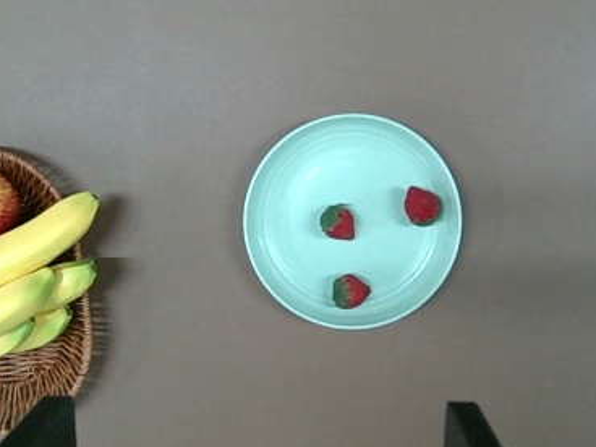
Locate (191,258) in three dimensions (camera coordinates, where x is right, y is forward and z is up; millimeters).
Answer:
(-103, 610, -33)

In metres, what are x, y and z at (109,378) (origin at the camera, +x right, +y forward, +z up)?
(-0.188, 0.631, -0.154)

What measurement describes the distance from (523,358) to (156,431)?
0.369 meters

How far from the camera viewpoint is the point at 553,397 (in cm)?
61.0

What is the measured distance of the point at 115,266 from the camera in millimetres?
615

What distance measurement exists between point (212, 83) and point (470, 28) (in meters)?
0.244

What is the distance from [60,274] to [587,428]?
0.516 metres

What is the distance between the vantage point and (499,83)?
0.574 meters

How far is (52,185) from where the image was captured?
572 millimetres

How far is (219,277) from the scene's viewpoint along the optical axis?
2.007 ft

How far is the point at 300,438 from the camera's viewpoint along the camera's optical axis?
629 mm

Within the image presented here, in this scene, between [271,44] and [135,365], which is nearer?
[271,44]

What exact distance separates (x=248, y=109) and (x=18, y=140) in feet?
0.739

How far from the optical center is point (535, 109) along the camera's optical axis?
575 mm

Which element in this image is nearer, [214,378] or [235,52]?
[235,52]

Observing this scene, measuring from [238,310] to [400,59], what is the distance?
28.4 cm

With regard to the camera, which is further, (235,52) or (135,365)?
(135,365)

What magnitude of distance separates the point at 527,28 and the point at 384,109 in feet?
0.489

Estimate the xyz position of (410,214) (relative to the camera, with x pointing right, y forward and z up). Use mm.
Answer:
(102, 569, 8)

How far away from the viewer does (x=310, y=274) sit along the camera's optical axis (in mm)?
601

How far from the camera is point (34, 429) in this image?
0.131 meters
